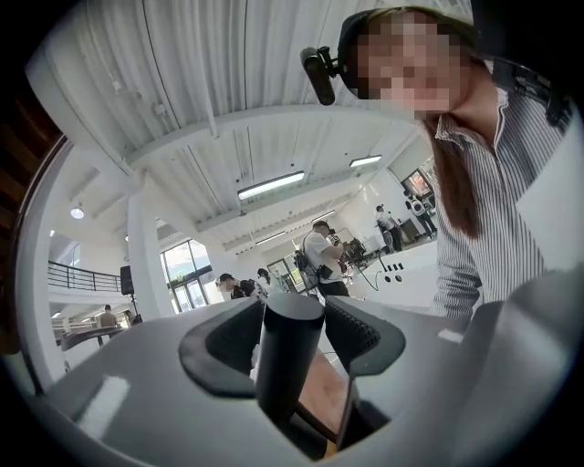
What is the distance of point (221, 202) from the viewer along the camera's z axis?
2507 millimetres

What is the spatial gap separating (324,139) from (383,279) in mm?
2573

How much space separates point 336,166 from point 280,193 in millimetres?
1660

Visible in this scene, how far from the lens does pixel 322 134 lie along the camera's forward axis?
212.3cm

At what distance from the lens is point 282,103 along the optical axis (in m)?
1.33

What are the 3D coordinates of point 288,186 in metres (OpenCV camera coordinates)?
(-0.073, -1.108, 3.281)

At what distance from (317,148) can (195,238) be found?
3.13 metres

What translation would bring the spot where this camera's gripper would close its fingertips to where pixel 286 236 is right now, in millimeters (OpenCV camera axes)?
(-252, 161, 5733)

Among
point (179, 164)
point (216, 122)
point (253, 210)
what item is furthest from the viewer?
point (253, 210)

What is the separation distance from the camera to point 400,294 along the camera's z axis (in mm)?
1433

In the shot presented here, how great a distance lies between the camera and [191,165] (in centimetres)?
150.1

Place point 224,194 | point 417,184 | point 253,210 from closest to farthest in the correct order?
point 224,194 < point 253,210 < point 417,184

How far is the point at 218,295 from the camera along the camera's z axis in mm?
5671

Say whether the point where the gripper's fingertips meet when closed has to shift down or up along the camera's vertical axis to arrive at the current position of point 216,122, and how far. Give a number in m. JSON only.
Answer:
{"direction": "up", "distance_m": 1.178}

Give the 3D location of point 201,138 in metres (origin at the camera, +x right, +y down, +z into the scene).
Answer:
(-0.917, -0.949, 1.090)

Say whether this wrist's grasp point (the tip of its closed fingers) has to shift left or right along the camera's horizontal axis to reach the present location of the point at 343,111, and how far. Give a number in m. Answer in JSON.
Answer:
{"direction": "right", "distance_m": 0.778}

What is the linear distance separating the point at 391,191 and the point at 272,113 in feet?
17.48

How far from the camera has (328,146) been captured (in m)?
2.50

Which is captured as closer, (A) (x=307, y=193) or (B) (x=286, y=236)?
(A) (x=307, y=193)

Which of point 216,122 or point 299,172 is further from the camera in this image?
point 299,172

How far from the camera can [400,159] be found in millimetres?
4257

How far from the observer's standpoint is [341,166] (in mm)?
3471

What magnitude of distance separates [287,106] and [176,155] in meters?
1.49

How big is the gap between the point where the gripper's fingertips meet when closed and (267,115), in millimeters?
1804

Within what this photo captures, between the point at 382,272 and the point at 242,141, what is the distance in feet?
8.74

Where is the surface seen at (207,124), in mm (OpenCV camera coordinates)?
(-845, -1080, 1050)

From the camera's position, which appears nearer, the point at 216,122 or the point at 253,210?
the point at 216,122
